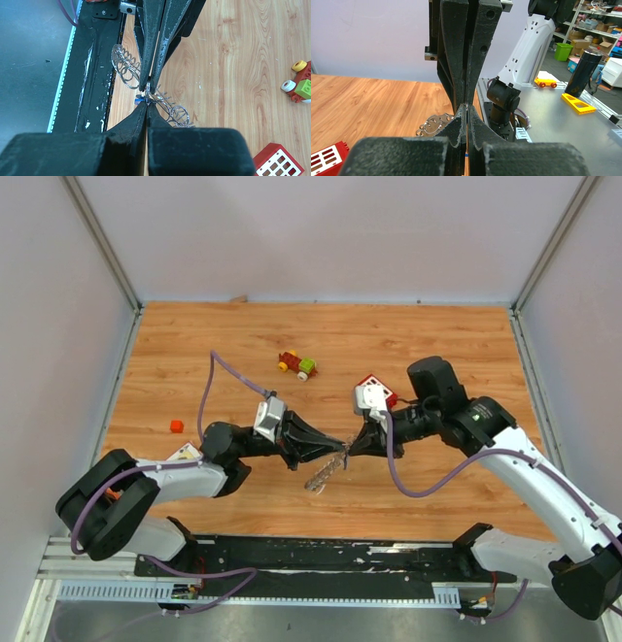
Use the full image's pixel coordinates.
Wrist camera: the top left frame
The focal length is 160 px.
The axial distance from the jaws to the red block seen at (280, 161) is 0.6 cm.
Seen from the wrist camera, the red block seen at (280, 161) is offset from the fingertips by 26.6 cm right.
